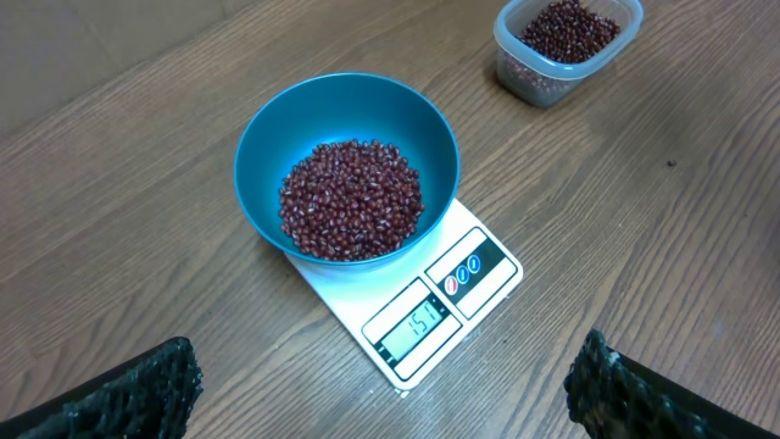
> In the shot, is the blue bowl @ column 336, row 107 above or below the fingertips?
above
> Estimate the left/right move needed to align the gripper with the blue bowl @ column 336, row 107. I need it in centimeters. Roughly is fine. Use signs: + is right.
-5
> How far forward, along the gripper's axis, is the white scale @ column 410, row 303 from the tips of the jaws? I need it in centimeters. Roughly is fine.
20
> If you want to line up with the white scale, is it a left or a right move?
right
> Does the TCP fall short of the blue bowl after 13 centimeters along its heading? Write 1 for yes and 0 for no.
1
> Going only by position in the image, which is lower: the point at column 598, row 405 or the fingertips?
the point at column 598, row 405
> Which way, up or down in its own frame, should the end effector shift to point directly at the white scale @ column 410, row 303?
down
